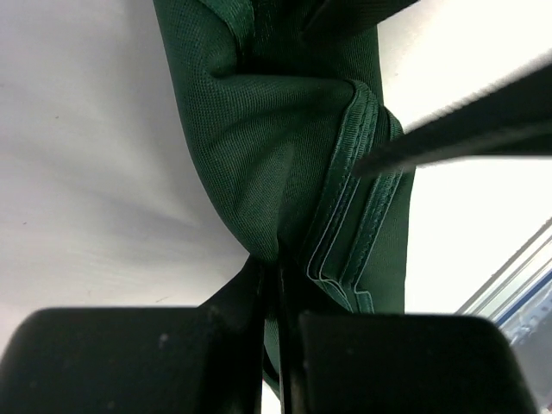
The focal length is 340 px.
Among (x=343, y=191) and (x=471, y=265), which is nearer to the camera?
(x=343, y=191)

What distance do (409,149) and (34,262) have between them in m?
0.127

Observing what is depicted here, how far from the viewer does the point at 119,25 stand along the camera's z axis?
3.58 inches

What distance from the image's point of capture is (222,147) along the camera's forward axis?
0.338ft

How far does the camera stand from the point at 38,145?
0.100 m

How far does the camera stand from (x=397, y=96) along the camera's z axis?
5.33 inches

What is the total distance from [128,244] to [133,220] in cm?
1.1

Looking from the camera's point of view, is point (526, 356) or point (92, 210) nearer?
point (92, 210)

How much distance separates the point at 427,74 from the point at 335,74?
0.047 metres

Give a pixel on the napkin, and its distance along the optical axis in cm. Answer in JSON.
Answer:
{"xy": [258, 164], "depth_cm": 11.2}

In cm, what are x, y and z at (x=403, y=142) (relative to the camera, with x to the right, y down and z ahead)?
(2.6, -1.4, 7.0)

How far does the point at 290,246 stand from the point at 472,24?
112mm

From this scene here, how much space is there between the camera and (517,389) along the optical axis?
0.030m

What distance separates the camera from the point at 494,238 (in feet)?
0.734

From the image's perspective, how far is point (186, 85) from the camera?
92 millimetres

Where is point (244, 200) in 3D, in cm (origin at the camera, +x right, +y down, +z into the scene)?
(-1.1, -0.3, 11.4)

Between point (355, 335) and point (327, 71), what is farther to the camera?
point (327, 71)

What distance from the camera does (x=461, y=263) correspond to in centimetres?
22.6
